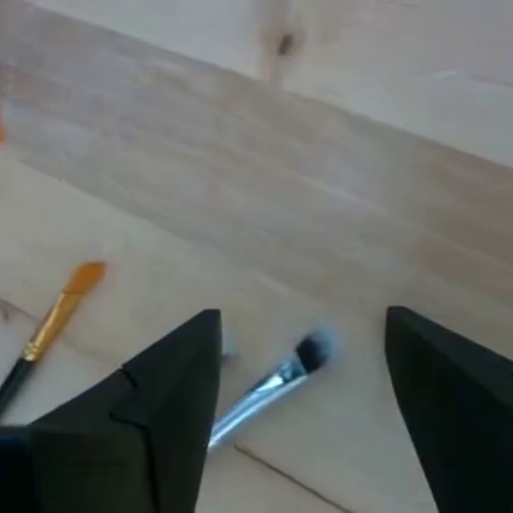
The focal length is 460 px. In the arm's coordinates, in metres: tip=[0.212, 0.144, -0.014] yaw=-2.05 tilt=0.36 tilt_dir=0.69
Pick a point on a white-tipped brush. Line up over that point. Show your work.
White-tipped brush: pixel (311, 354)
Spot straight below the gripper: (322, 319)
Offset right in the picture ≈ -0.002 m
Offset up in the picture ≈ -0.009 m
Picture right, in the arm's axes = (cos(yaw), sin(yaw)) = (cos(-2.05), sin(-2.05)) = (-0.461, -0.887)
Picture up, in the arm's axes = (-sin(yaw), cos(yaw)) = (0.887, -0.461)
Move = offset right * picture right + offset up * picture up = -0.002 * (-0.461, -0.887) + (-0.009) * (0.887, -0.461) = (-0.007, 0.006) m
Goal = tip + move = (0.212, 0.144) + (-0.007, 0.006) = (0.205, 0.150) m
Distance to move = sqrt((-0.007)^2 + 0.006^2) = 0.009 m
Lined up before the move (within 0.02 m)? 0.009 < 0.02, so yes
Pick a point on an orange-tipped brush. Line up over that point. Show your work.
Orange-tipped brush: pixel (90, 271)
Spot straight below the gripper: (322, 319)
Offset right in the picture ≈ -0.069 m
Offset up in the picture ≈ 0.007 m
Picture right, in the arm's axes = (cos(yaw), sin(yaw)) = (cos(-2.05), sin(-2.05)) = (-0.461, -0.887)
Picture up, in the arm's axes = (-sin(yaw), cos(yaw)) = (0.887, -0.461)
Move = offset right * picture right + offset up * picture up = -0.069 * (-0.461, -0.887) + 0.007 * (0.887, -0.461) = (0.038, 0.058) m
Goal = tip + move = (0.212, 0.144) + (0.038, 0.058) = (0.250, 0.202) m
Distance to move = sqrt(0.038^2 + 0.058^2) = 0.069 m
Lined up before the move (within 0.02 m)? 0.069 >= 0.02, so no
